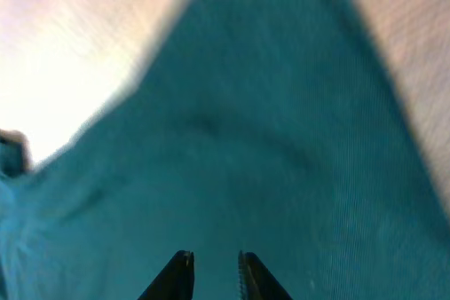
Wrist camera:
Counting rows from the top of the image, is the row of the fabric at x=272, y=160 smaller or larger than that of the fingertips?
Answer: smaller
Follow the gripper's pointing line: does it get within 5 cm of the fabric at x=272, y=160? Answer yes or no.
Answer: yes
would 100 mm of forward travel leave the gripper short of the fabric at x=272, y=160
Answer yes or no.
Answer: no
